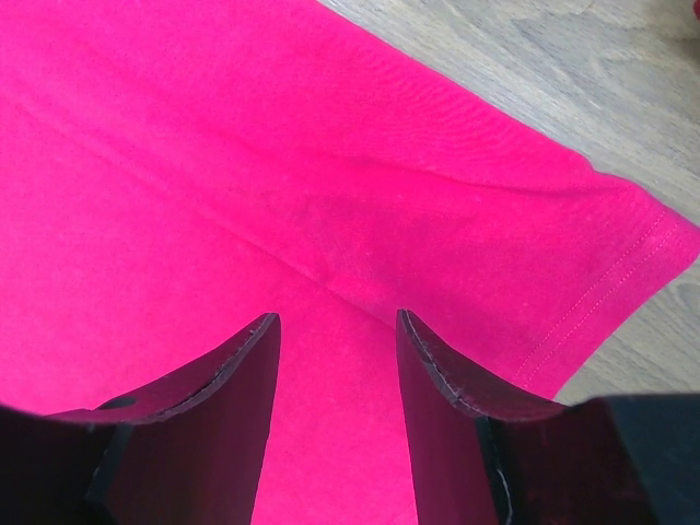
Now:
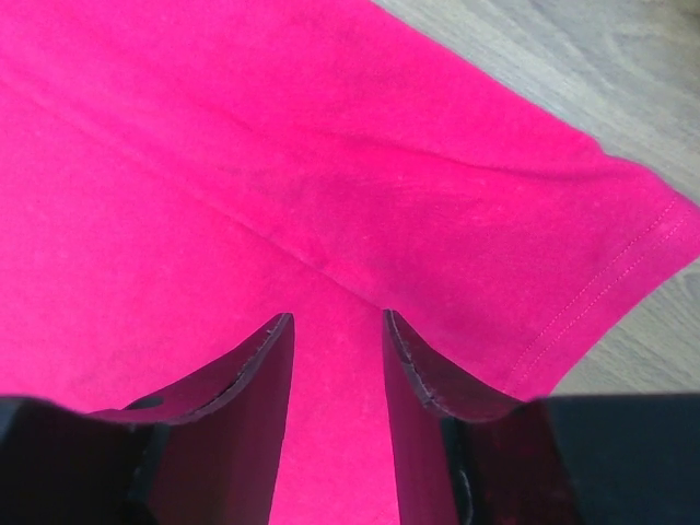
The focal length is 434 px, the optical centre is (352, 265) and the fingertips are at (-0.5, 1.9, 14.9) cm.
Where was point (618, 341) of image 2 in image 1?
[615, 351]
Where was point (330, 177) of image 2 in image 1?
[334, 197]
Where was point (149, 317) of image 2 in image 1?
[161, 332]
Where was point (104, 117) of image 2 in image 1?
[121, 144]
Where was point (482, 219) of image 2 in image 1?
[480, 234]
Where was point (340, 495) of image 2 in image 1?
[347, 507]
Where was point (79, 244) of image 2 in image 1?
[95, 263]
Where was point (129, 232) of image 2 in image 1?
[143, 251]
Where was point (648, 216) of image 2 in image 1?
[638, 229]
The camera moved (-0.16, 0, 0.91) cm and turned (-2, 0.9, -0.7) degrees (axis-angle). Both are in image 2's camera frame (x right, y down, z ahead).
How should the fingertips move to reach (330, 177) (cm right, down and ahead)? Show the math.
Same point in image 1: (334, 197)
Lens distortion: small
Corrected for the turn = (334, 197) rotated by (2, -0.9, 0.7) degrees = (328, 181)
Parallax in y = 181 - 177 = 4 px, too small to triangulate
Depth: about 20.4 cm
Right of the camera = (x - centre x) * depth / focal length = (330 - 352) * 20.4 / 434 = -1.0 cm
Down from the camera = (y - centre y) * depth / focal length = (177 - 265) * 20.4 / 434 = -4.1 cm
Offset = (right, down, depth) - fingertips = (-1.0, -4.1, 20.4) - (-0.5, 1.9, 14.9) = (-0.5, -6.0, 5.5) cm
Between the fingers? no
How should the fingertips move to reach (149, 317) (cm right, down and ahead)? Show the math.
Same point in image 1: (161, 332)
Lens distortion: small
Corrected for the turn = (161, 332) rotated by (2, -0.9, 0.7) degrees = (153, 315)
Parallax in x = 153 - 149 = 4 px, too small to triangulate
Depth: about 23.6 cm
Right of the camera = (x - centre x) * depth / focal length = (149 - 352) * 23.6 / 434 = -11.0 cm
Down from the camera = (y - centre y) * depth / focal length = (317 - 265) * 23.6 / 434 = 2.8 cm
Offset = (right, down, depth) - fingertips = (-11.0, 2.8, 23.6) - (-0.5, 1.9, 14.9) = (-10.5, 0.9, 8.7) cm
Between the fingers? no
